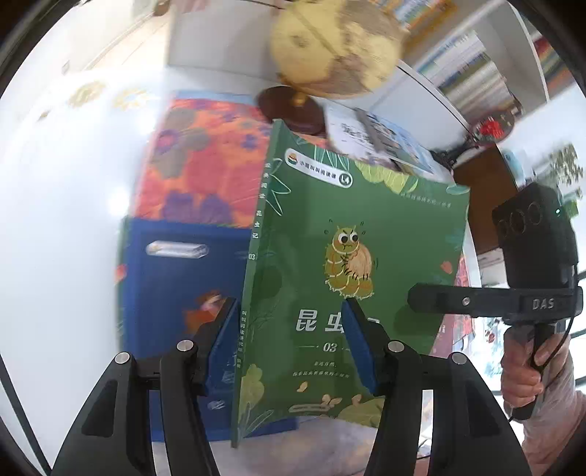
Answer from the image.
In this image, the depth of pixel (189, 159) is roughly 25.0 cm.
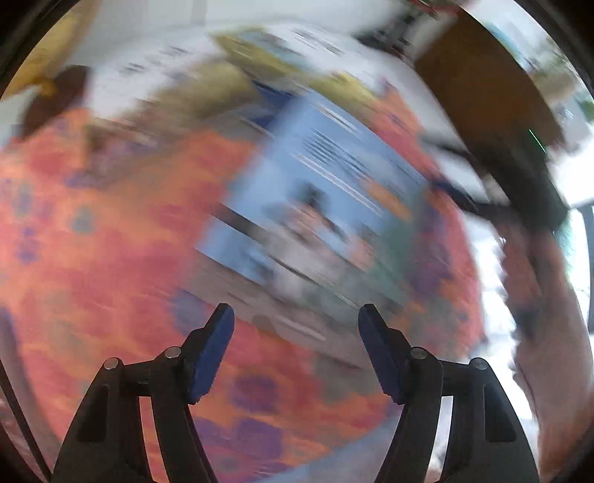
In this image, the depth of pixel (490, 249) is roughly 30.4 cm.
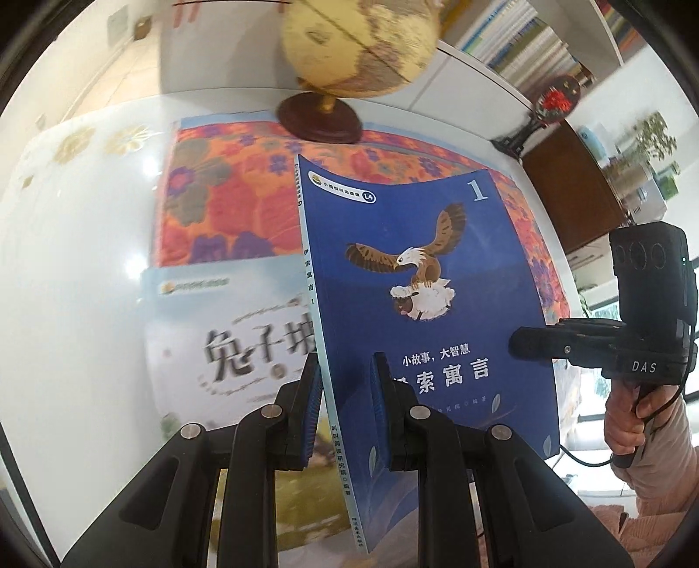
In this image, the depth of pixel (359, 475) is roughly 10.1 cm.
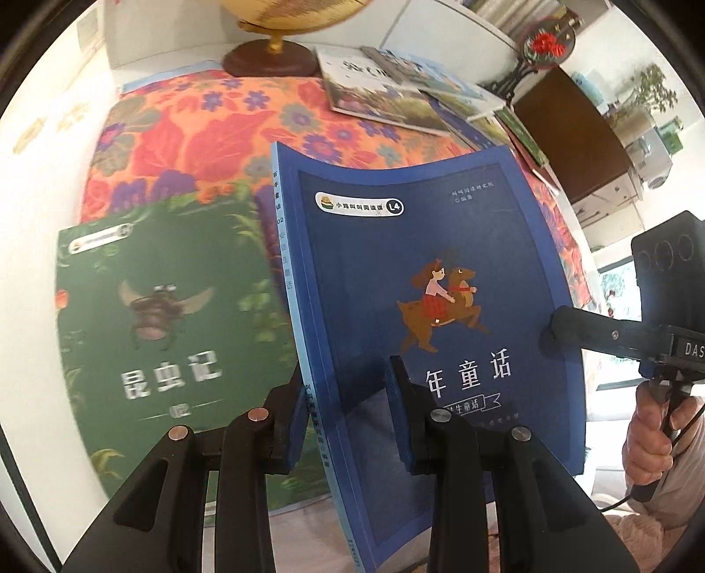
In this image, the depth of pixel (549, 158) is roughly 53.3 cm.
